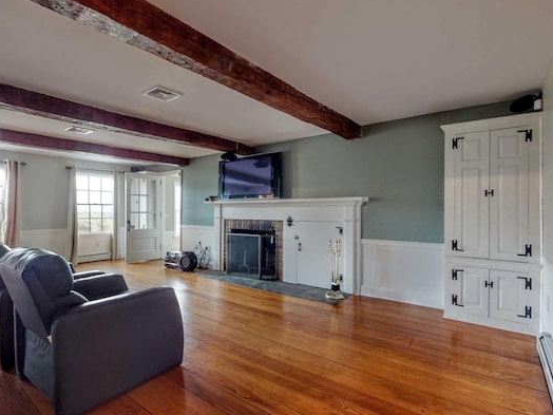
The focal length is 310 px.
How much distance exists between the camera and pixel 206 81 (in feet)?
9.38

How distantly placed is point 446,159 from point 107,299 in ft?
11.6

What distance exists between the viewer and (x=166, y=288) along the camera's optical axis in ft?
7.61

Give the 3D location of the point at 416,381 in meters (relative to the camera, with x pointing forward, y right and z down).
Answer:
(2.18, 0.98, 1.22)

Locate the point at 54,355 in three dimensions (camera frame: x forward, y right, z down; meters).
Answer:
(1.68, -1.24, 0.82)

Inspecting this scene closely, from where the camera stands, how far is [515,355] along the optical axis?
2.61 m

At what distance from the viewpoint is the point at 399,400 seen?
196cm

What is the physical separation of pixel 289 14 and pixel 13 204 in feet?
21.2

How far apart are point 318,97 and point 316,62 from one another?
2.59ft

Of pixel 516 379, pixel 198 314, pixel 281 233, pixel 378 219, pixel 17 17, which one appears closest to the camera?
pixel 17 17

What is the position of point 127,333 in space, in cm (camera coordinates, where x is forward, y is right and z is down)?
(198, -98, 82)

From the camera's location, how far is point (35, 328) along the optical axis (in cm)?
187

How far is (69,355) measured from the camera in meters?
1.71

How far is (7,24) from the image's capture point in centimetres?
193

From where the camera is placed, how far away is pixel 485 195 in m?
3.28

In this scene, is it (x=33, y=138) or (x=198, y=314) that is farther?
(x=33, y=138)

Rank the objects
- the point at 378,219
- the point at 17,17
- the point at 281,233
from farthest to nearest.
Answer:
the point at 281,233, the point at 378,219, the point at 17,17

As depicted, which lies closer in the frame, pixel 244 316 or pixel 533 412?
pixel 533 412

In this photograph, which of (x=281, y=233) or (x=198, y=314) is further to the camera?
(x=281, y=233)

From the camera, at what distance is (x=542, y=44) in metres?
2.29

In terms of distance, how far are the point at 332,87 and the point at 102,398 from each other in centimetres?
308

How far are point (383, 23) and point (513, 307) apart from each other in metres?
2.96

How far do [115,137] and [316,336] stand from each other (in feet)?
14.2
